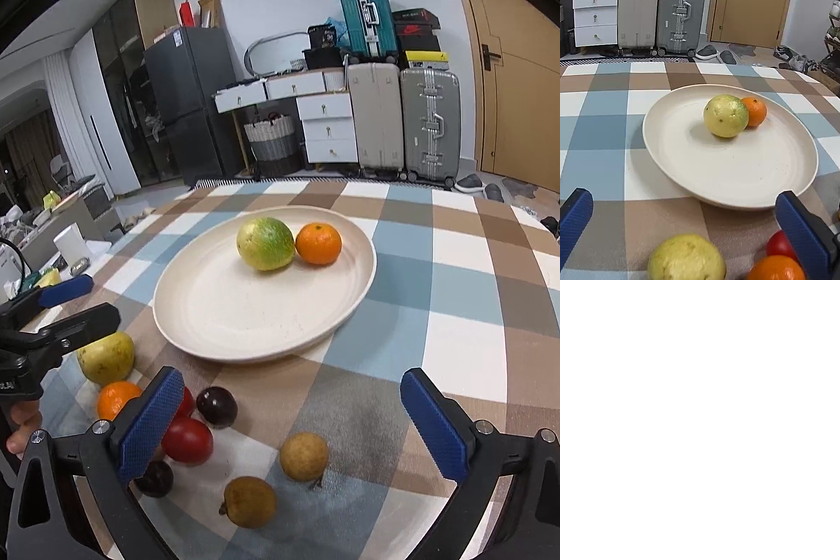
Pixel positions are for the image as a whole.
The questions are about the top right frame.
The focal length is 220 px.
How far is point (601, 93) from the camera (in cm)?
31.1
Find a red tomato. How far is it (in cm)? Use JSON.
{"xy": [781, 244], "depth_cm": 13.1}
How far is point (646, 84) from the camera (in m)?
0.347
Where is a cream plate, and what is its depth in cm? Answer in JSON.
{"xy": [725, 174], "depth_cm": 20.9}
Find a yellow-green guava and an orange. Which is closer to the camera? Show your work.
Yellow-green guava: pixel (725, 116), depth ~ 22.2 cm
Orange: pixel (755, 111), depth ~ 25.5 cm
Depths: 22.2 < 25.5
Answer: yellow-green guava
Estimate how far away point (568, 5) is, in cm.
143.5
